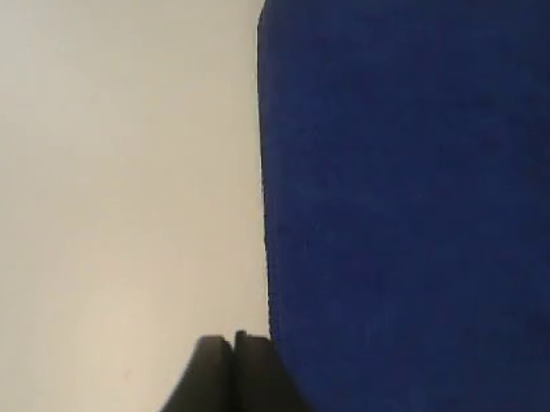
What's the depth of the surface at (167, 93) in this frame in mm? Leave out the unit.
399
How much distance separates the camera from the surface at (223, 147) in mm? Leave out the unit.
383
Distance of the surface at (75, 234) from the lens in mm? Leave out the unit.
371
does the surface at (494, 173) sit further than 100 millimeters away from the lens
yep
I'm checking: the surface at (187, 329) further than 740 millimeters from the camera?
nope
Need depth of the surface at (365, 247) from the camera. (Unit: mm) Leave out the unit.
340
